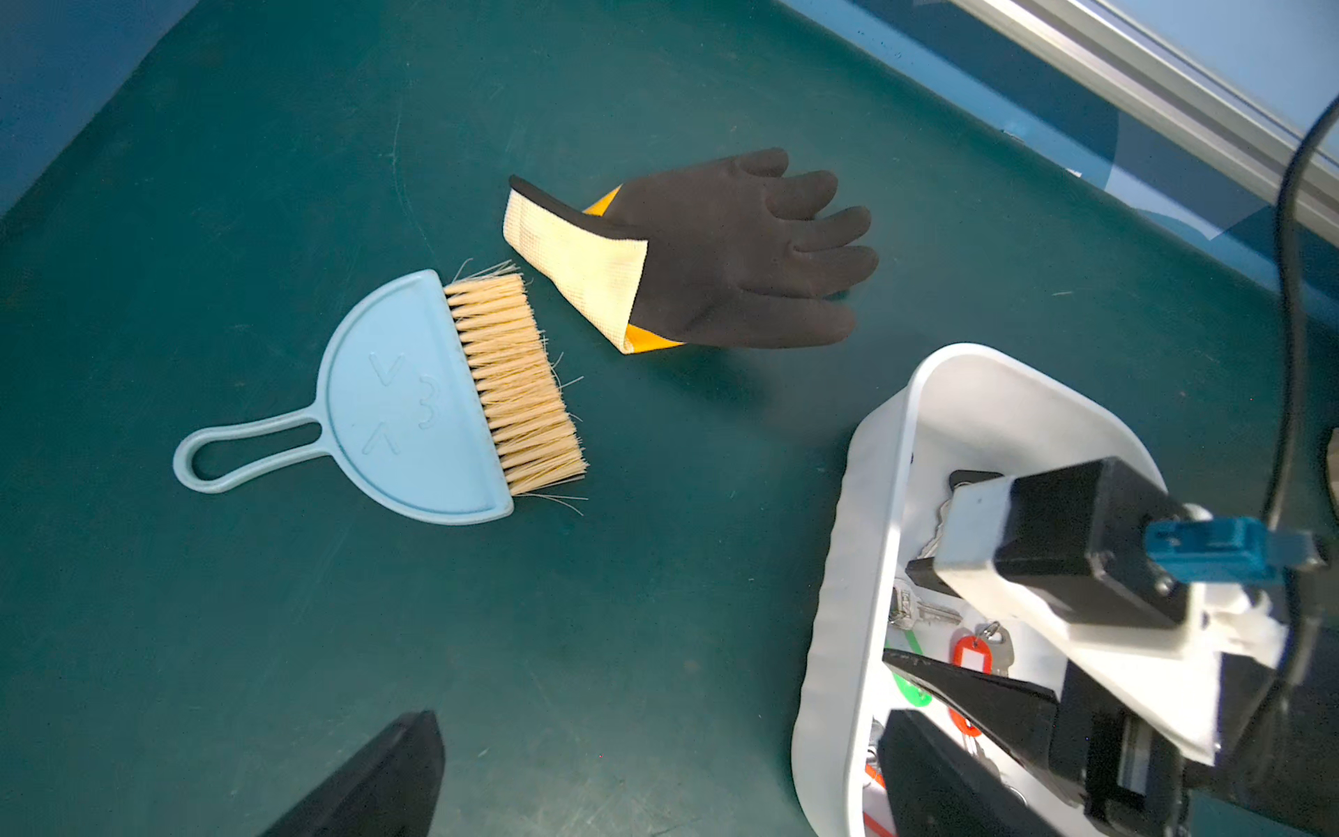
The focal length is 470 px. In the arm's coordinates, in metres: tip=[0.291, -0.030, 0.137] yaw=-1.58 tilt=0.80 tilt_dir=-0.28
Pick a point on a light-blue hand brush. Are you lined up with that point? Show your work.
Light-blue hand brush: pixel (419, 406)
Going straight down, the gripper lands at: (590, 647)
Offset right in the picture ≈ -0.082 m
Offset up in the picture ≈ 0.098 m
Picture right, in the arm's axes = (cos(yaw), sin(yaw)) = (cos(-1.58), sin(-1.58)) = (-0.009, -1.000)
Picture up, in the arm's axes = (-sin(yaw), cos(yaw)) = (1.000, -0.009)
Move = offset right * picture right + offset up * picture up = -0.082 * (-0.009, -1.000) + 0.098 * (1.000, -0.009) = (0.099, 0.081) m
New position = tip + move = (0.291, -0.030) + (0.099, 0.081) = (0.390, 0.051) m
Distance to move = sqrt(0.099^2 + 0.081^2) = 0.128 m
Lined up (within 0.02 m)? 0.128 >= 0.02, so no
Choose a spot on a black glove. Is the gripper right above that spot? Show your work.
Black glove: pixel (738, 255)
Going straight down, the gripper lands at: (590, 647)
Offset right in the picture ≈ 0.071 m
Offset up in the picture ≈ 0.190 m
Picture right, in the arm's axes = (cos(yaw), sin(yaw)) = (cos(-1.58), sin(-1.58)) = (-0.009, -1.000)
Picture up, in the arm's axes = (-sin(yaw), cos(yaw)) = (1.000, -0.009)
Move = offset right * picture right + offset up * picture up = 0.071 * (-0.009, -1.000) + 0.190 * (1.000, -0.009) = (0.189, -0.073) m
New position = tip + move = (0.291, -0.030) + (0.189, -0.073) = (0.480, -0.103) m
Distance to move = sqrt(0.189^2 + (-0.073)^2) = 0.203 m
Lined up (within 0.02 m)? 0.203 >= 0.02, so no
